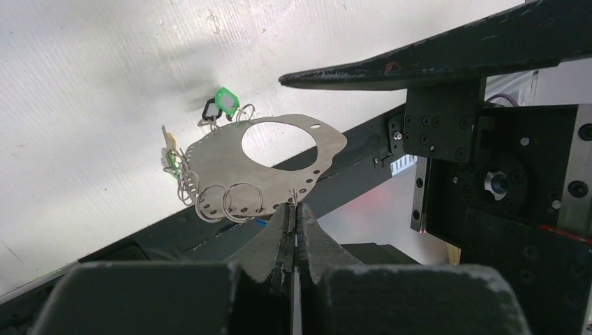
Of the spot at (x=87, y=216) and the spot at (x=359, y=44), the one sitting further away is the spot at (x=359, y=44).
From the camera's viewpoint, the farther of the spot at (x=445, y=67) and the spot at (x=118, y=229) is the spot at (x=118, y=229).
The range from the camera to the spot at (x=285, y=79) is 14 cm.
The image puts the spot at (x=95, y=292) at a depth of 3 cm.
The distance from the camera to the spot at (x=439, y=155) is 16 cm.
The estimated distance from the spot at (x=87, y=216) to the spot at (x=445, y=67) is 39 cm.
